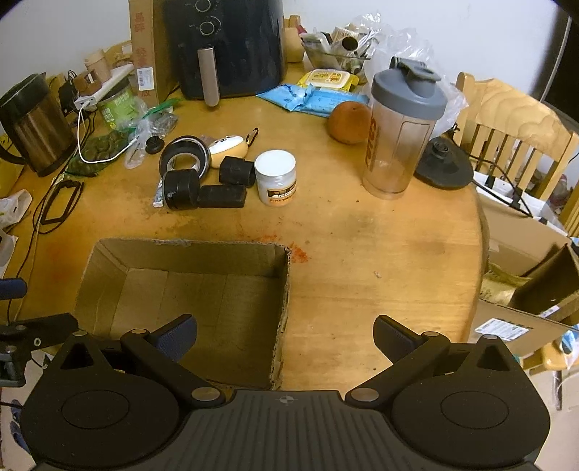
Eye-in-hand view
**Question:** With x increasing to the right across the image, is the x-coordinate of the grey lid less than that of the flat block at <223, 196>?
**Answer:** No.

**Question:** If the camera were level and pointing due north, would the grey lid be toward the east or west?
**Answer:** East.

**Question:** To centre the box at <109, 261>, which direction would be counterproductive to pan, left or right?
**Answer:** Right.

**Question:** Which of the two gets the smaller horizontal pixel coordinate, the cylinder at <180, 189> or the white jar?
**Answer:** The cylinder.

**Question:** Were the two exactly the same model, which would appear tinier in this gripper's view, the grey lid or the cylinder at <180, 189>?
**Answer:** The cylinder.

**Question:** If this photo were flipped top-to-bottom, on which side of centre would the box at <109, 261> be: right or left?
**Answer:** Left.

